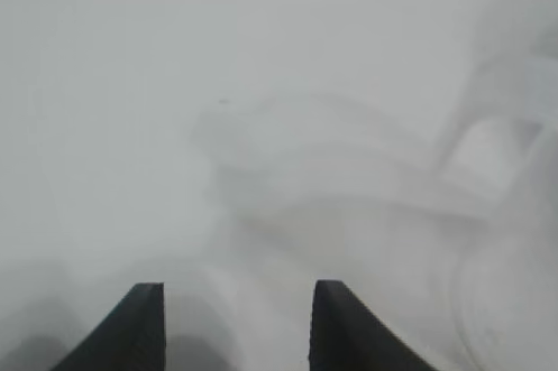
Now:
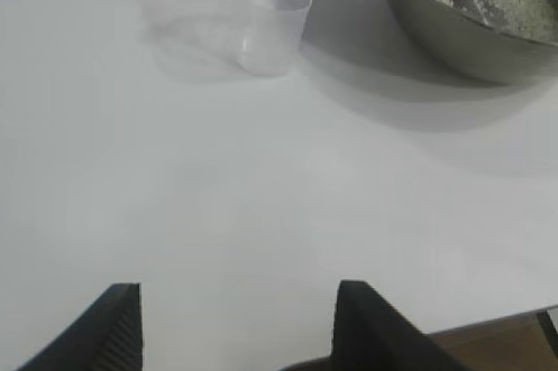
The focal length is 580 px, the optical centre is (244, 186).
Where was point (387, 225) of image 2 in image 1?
out of view
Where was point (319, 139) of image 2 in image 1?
out of view
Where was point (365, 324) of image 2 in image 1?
on the gripper
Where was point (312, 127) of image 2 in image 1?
out of view
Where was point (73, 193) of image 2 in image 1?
out of view
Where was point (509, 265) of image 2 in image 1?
out of view
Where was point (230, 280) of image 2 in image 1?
out of view
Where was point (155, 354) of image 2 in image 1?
out of view
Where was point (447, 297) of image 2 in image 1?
out of view
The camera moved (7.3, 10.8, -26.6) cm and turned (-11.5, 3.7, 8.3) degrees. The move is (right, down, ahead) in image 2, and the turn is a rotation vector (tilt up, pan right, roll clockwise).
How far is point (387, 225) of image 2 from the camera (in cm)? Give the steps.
Same point in image 1: out of view, so can't triangulate
Depth by eye: about 34.6 cm
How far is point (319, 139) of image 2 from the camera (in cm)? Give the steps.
Same point in image 1: out of view, so can't triangulate
Depth by eye: about 37.3 cm
